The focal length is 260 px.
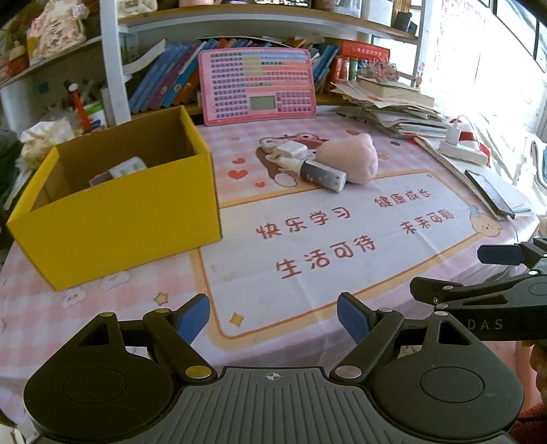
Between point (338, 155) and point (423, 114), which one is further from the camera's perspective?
point (423, 114)

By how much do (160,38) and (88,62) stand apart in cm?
27.3

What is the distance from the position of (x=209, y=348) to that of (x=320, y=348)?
10.5cm

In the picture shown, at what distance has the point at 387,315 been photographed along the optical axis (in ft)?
0.300

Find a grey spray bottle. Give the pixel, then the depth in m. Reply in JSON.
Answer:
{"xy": [321, 174], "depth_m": 0.387}

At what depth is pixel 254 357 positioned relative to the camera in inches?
8.26

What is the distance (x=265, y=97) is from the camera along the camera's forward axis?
611 millimetres

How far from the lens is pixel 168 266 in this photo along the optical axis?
10.89 inches

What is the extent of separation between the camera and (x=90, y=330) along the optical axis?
72 mm

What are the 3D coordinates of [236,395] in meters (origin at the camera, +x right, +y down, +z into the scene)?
(-0.009, 0.038, 0.052)

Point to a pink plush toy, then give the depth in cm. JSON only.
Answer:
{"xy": [352, 159], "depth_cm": 37.8}

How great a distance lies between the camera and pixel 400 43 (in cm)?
77.1

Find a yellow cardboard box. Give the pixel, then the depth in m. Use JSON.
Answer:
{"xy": [116, 219], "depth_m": 0.219}

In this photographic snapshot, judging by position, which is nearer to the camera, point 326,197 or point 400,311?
point 400,311

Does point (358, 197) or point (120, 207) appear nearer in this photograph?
point (120, 207)

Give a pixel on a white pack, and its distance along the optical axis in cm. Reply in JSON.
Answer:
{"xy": [128, 166], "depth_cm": 28.3}

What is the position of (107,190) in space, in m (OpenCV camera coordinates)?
(-0.153, -0.042, 0.196)

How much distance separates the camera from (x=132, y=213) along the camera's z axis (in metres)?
0.225

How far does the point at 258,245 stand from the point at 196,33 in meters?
0.773

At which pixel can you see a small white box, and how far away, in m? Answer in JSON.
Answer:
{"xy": [289, 149], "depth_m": 0.440}

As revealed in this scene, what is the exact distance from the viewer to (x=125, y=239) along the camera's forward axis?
24.0 centimetres

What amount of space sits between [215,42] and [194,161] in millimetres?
561
